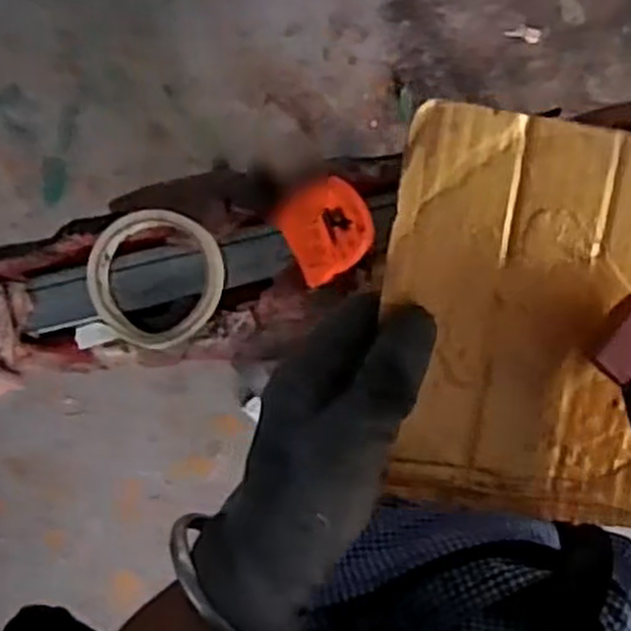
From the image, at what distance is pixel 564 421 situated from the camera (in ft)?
1.089

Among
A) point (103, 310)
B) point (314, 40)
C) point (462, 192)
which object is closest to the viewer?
point (462, 192)

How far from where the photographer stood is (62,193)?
1.356 m

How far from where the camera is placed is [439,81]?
4.605 ft

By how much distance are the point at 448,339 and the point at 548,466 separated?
7.1cm

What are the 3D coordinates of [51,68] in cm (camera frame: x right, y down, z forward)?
(-44.1, -41.2, 143.8)

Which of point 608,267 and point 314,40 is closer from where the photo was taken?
point 608,267

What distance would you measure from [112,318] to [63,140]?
940mm

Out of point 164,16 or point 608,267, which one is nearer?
point 608,267

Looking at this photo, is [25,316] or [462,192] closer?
[462,192]

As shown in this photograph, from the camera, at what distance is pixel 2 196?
134.1 cm

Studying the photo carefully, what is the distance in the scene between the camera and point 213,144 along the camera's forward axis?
4.416ft

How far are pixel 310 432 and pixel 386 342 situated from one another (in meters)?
0.045

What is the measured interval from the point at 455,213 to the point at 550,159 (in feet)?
0.141

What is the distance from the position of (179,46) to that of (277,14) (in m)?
0.177

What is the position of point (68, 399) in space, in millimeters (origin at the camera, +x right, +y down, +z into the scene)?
(-403, 142, 1358)

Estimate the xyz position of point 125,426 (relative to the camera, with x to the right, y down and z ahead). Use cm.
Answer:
(-32.1, 19.4, 140.0)

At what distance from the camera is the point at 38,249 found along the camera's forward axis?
59.4 cm

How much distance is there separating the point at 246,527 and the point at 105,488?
122.0 cm

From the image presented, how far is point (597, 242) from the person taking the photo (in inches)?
12.70

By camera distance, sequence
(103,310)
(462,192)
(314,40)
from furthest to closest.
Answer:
(314,40), (103,310), (462,192)

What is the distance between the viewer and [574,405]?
33.1cm

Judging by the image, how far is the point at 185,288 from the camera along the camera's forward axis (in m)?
0.592
